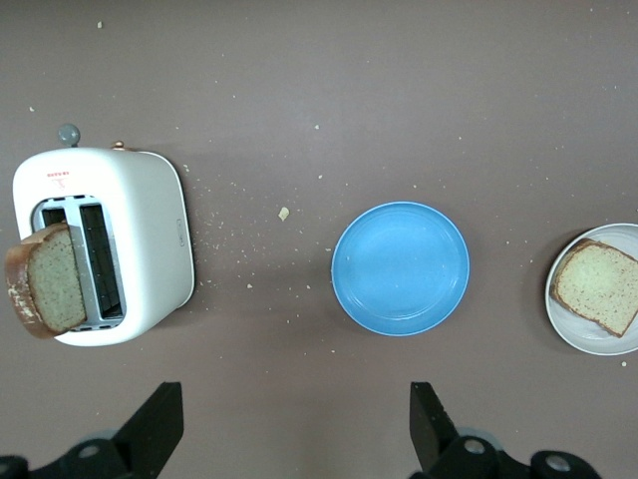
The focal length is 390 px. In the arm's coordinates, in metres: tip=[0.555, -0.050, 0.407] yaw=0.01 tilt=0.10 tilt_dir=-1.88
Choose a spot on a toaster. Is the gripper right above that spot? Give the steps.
Toaster: at (149, 240)
Spot straight below the gripper: (324, 233)
Offset right in the picture ≈ -0.197 m
Offset up in the picture ≈ 0.017 m
Picture right, in the arm's axes = (cos(yaw), sin(yaw)) = (cos(0.01), sin(0.01)) = (1.000, 0.010)
Picture up, in the arm's axes = (-sin(yaw), cos(yaw)) = (-0.010, 1.000)
Move = offset right * picture right + offset up * picture up = -0.197 * (1.000, 0.010) + 0.017 * (-0.010, 1.000) = (-0.197, 0.015) m
Target = tip + move = (0.555, -0.050) + (-0.197, 0.015) = (0.358, -0.035) m
Distance to move = sqrt((-0.197)^2 + 0.015^2) = 0.198 m
Lined up (within 0.02 m)? 0.198 >= 0.02, so no
